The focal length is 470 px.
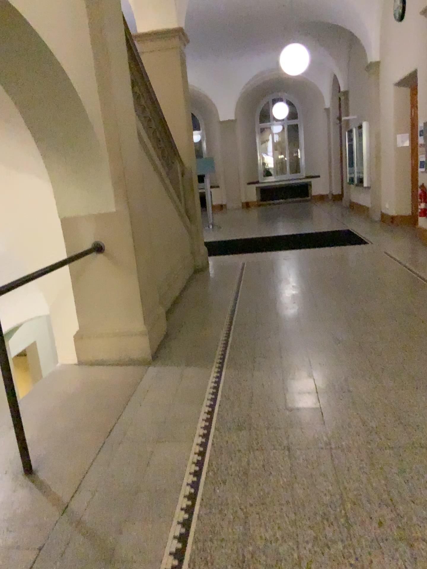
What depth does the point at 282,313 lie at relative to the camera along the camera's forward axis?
447cm

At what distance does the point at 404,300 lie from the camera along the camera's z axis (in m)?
4.60

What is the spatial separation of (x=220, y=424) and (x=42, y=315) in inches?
69.6

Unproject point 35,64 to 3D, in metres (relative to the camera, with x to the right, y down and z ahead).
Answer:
(-1.03, -1.24, 2.75)

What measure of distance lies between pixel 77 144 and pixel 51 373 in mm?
1728

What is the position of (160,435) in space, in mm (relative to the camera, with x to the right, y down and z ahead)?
(-286, 858, 2578)

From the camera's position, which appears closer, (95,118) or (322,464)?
(322,464)

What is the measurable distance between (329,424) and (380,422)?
0.27 m

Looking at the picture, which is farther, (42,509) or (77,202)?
(77,202)

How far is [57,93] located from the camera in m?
2.95

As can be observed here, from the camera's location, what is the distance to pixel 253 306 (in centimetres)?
473

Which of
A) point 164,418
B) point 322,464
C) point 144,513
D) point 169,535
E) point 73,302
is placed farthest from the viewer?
point 73,302

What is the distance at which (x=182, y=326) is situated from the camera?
4367 millimetres

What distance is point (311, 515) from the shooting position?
6.20 feet

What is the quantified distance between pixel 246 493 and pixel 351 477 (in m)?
0.47

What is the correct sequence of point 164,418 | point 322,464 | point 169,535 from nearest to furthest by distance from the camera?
point 169,535 < point 322,464 < point 164,418

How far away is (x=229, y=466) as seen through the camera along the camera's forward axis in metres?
2.26

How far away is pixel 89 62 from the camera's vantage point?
308 centimetres

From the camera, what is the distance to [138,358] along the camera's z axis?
369 centimetres

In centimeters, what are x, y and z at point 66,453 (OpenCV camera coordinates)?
(-76, 92, 247)

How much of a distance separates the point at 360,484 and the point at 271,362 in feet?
4.59

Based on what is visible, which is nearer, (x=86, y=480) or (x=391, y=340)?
(x=86, y=480)

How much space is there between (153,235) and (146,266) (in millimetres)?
745
